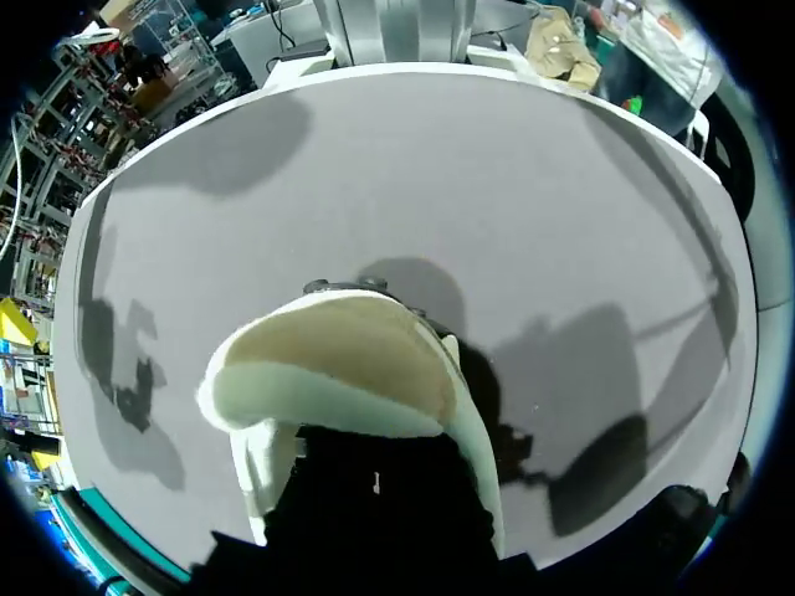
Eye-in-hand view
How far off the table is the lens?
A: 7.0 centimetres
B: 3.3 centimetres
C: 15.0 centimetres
C
